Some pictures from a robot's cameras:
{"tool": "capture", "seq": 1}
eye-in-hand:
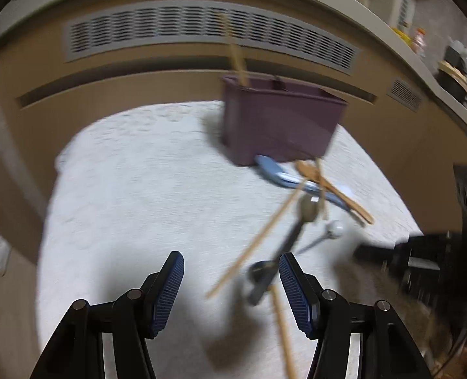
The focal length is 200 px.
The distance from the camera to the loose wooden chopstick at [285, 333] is 0.132 m.
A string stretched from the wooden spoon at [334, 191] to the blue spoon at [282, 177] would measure 0.081 m.
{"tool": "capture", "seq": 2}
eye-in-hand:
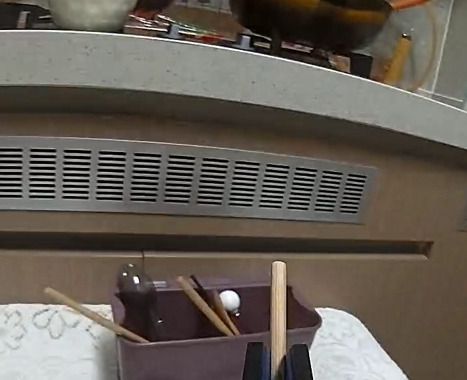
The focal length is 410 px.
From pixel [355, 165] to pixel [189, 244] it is 0.227 m.
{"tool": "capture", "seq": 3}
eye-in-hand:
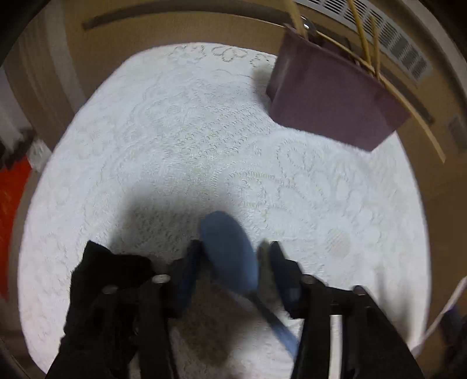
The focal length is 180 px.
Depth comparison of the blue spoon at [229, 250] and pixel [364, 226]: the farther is pixel [364, 226].
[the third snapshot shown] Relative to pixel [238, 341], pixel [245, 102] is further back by 0.097 m.
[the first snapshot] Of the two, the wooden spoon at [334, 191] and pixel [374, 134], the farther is pixel [374, 134].
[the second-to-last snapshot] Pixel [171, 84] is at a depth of 0.385 m.
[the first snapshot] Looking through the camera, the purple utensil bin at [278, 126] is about 0.231 m away.
